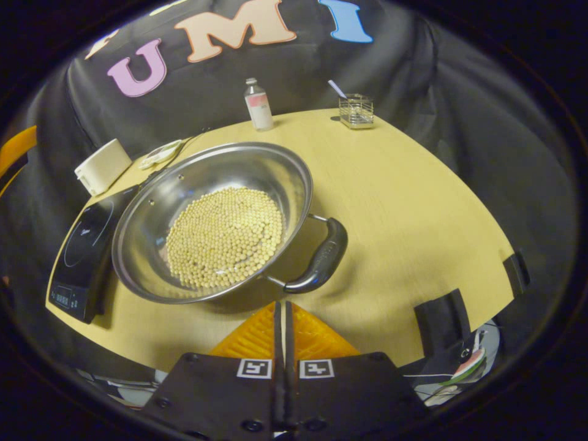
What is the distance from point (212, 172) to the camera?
0.992 ft

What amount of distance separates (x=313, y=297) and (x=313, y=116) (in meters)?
0.61

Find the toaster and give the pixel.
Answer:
(102,166)

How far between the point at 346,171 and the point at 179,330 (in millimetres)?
375

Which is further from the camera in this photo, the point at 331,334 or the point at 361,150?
the point at 361,150

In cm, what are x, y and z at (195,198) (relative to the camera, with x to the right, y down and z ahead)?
(-16.4, -4.2, 30.1)

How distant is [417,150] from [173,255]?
1.708 feet

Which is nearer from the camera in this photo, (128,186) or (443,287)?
(443,287)

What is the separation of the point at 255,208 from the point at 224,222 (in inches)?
1.92

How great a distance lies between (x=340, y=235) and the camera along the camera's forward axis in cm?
16.1

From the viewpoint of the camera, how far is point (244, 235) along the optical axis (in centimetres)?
24.5

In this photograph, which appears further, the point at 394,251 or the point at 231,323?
the point at 394,251

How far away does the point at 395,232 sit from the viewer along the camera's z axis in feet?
0.77

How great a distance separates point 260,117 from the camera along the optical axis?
485 millimetres

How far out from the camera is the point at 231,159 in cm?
29.4

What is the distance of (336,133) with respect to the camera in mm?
449

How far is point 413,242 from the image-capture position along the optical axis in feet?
0.72

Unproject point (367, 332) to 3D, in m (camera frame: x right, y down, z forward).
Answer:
(0.074, 0.125, 0.156)
